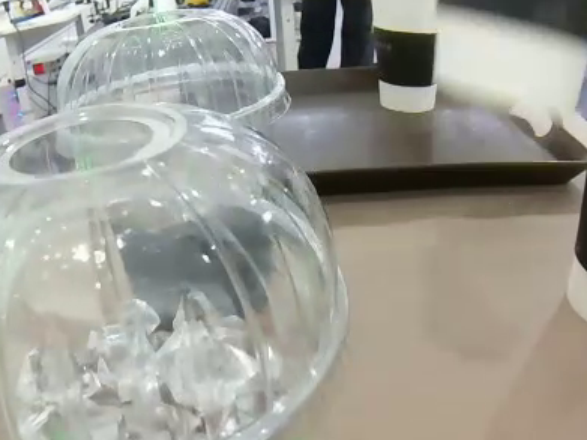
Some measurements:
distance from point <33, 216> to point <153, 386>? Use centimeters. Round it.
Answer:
4 centimeters
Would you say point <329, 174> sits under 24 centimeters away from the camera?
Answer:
no
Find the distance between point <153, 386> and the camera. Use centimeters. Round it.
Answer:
9 centimeters
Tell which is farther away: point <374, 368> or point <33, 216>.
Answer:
point <374, 368>
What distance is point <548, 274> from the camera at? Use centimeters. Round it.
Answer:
34 centimeters
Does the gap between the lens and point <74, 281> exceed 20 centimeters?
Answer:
no
